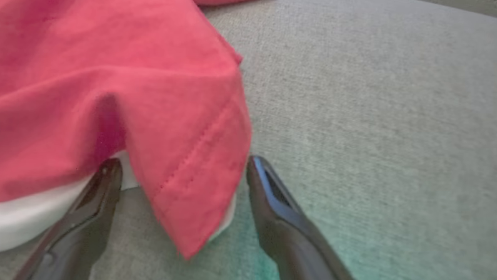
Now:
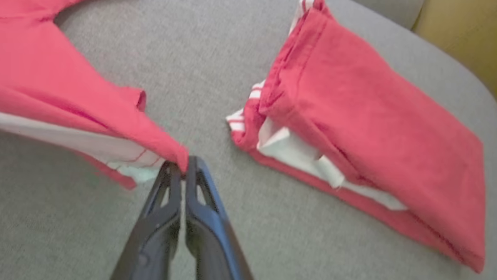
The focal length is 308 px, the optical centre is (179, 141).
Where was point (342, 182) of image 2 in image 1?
out of view
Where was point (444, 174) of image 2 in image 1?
out of view
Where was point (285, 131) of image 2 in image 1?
out of view
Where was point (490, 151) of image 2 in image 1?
out of view
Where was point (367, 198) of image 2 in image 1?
out of view
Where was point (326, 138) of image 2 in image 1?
out of view
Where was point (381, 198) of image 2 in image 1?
out of view
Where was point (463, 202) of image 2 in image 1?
out of view
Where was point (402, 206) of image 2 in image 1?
out of view
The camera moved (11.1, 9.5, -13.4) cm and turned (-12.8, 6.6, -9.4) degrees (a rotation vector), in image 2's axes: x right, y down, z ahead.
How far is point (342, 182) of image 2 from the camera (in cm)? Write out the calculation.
Same point in image 1: out of view, so can't triangulate
Depth by eye: about 22.8 cm
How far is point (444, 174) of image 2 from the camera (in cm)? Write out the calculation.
Same point in image 1: out of view, so can't triangulate
Depth by eye: about 23.4 cm
